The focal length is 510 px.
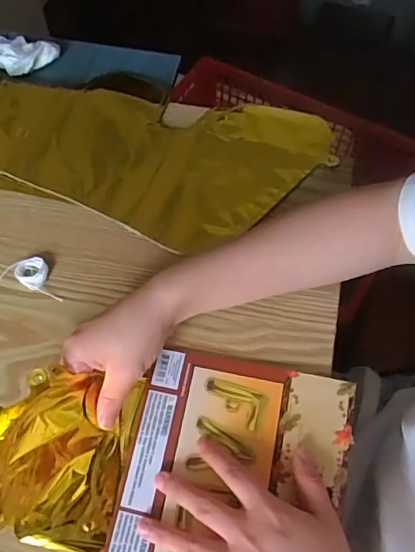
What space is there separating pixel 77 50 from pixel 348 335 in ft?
1.685

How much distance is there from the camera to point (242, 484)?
0.361 meters

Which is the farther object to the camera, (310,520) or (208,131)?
(208,131)

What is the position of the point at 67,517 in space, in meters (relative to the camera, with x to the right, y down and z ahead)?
(-0.104, 0.179, 0.362)

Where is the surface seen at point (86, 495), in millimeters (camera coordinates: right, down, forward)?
(-92, 166, 372)

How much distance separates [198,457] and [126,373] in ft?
0.303

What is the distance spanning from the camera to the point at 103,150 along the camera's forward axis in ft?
1.740

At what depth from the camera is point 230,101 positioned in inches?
41.36

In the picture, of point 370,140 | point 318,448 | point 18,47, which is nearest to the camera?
point 318,448

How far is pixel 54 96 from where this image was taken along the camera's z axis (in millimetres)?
561

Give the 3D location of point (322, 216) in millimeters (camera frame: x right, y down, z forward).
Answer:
(89, -46, 403)

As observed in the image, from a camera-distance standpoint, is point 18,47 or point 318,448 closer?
point 318,448

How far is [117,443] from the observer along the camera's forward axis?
38.9 cm

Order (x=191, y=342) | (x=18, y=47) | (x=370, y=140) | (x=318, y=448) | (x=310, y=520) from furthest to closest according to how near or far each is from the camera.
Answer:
(x=370, y=140), (x=18, y=47), (x=191, y=342), (x=318, y=448), (x=310, y=520)

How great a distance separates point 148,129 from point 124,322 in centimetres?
26.5

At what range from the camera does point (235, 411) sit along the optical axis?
0.407m

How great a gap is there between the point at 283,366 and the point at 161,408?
107mm

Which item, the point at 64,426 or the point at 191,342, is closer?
the point at 64,426

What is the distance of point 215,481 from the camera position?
1.252 ft

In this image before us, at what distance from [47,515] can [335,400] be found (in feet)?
0.781

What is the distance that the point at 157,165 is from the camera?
1.716 ft

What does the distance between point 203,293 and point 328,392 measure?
0.134 m

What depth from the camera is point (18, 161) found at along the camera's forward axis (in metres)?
0.531
